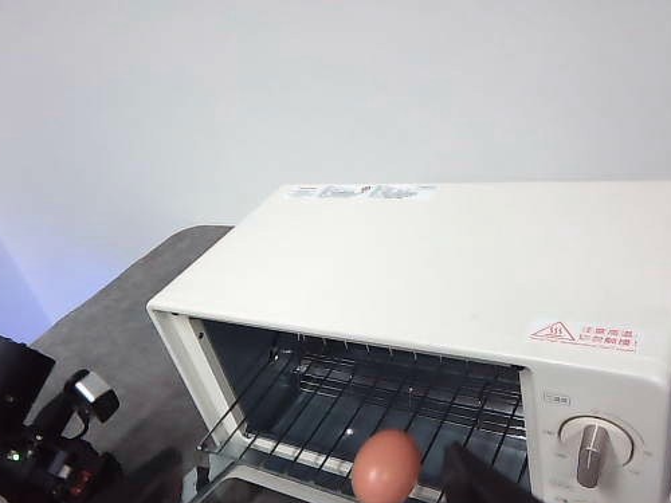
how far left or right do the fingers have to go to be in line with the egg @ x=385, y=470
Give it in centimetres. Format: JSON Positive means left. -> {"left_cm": -4.8}
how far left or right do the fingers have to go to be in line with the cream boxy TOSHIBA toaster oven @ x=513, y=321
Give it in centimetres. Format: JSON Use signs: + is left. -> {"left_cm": -11.5}
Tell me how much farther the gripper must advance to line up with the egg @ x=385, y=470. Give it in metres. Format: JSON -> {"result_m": 0.224}
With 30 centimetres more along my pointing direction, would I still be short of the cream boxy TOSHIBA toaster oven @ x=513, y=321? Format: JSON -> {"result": false}
